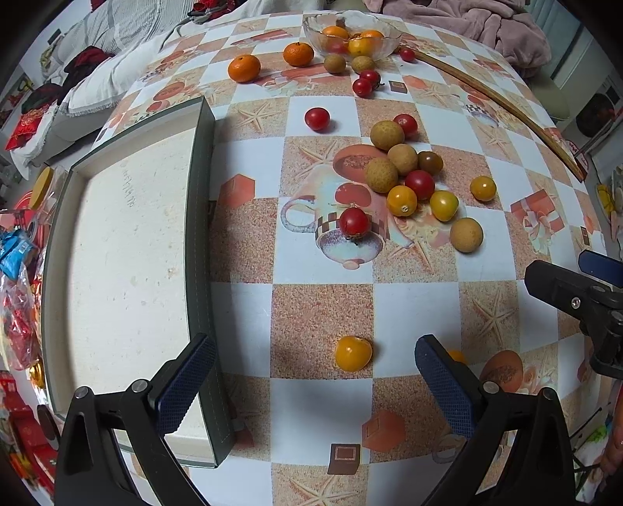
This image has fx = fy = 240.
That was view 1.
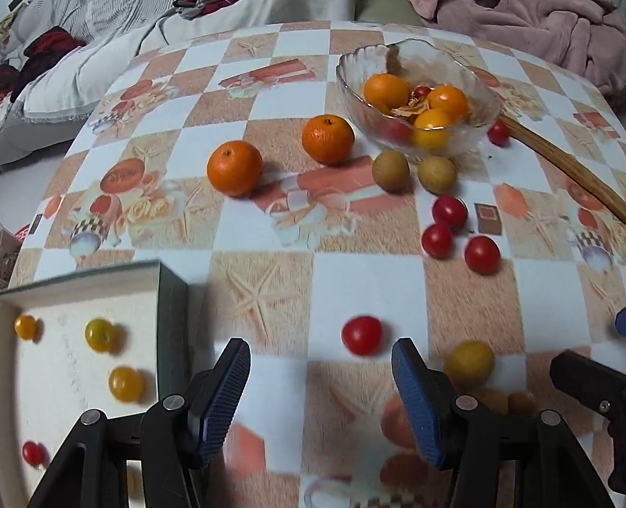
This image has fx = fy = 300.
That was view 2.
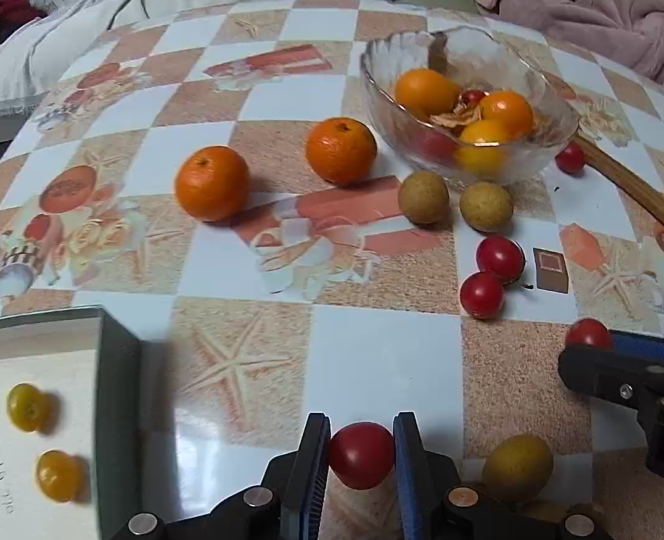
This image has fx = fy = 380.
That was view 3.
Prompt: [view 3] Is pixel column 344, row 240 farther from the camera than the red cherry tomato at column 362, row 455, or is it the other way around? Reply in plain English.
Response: Pixel column 344, row 240 is the more distant one.

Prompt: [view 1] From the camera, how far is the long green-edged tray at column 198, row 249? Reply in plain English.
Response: 144 millimetres.

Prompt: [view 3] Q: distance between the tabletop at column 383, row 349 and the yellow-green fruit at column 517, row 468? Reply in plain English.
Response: Roughly 73 millimetres.

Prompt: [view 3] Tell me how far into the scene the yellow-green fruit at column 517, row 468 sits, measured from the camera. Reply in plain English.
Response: The camera is 109 millimetres from the yellow-green fruit at column 517, row 468.

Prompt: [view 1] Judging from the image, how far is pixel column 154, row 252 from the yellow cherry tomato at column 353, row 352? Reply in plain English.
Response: approx 163 millimetres

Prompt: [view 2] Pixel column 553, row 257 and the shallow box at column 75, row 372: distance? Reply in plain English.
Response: Just about 349 millimetres.

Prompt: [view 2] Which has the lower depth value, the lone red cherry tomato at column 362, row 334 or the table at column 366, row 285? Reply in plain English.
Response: The lone red cherry tomato is closest.

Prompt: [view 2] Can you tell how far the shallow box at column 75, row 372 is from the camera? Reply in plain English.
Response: That's 147 millimetres.

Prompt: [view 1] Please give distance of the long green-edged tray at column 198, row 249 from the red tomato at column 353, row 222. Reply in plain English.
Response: The distance is about 102 millimetres.

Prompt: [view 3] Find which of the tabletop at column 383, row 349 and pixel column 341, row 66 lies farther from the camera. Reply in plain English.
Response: That's pixel column 341, row 66.

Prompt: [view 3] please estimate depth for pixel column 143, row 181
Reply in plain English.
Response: Estimated at 210 millimetres.

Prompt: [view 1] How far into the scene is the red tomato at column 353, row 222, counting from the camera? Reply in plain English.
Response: I'd say 147 millimetres.

